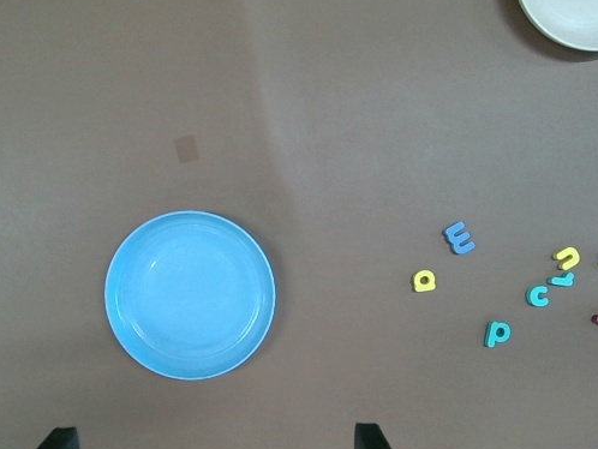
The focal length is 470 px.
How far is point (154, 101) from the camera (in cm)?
54.7
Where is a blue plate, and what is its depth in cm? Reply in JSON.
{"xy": [190, 294], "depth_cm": 55.9}
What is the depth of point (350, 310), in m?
0.564
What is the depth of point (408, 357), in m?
0.567
